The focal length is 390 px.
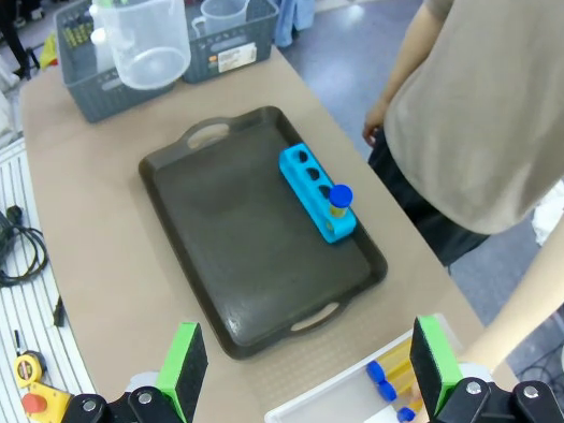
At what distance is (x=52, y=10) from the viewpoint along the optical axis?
2.263 metres

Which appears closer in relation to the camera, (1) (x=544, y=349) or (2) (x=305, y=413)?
(2) (x=305, y=413)

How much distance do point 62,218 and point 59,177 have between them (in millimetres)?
92

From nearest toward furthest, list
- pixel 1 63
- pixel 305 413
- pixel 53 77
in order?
pixel 305 413 < pixel 53 77 < pixel 1 63

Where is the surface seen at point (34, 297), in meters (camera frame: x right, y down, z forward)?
(-0.527, 0.180, 0.700)

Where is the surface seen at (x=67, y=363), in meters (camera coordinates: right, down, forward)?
(-0.430, 0.297, 0.652)

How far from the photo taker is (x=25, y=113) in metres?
0.745

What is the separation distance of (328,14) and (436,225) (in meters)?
2.029

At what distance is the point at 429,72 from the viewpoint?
60.7 centimetres

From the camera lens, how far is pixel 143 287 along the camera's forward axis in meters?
0.593

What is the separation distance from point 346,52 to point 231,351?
2030 millimetres

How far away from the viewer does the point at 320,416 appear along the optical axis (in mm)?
517

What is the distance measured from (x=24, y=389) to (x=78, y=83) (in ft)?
1.995

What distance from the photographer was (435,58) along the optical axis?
1.898 ft

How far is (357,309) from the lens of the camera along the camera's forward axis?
590 mm

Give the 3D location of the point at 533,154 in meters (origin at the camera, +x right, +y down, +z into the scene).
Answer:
(0.359, -0.084, 0.475)

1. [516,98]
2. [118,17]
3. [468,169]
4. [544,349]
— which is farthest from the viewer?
[544,349]

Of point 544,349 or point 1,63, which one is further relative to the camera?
point 1,63

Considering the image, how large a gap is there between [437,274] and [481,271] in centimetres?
113.9

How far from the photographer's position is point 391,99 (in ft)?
2.555

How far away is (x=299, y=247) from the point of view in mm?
628

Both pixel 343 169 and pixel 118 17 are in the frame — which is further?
pixel 343 169

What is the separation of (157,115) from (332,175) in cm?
36.8
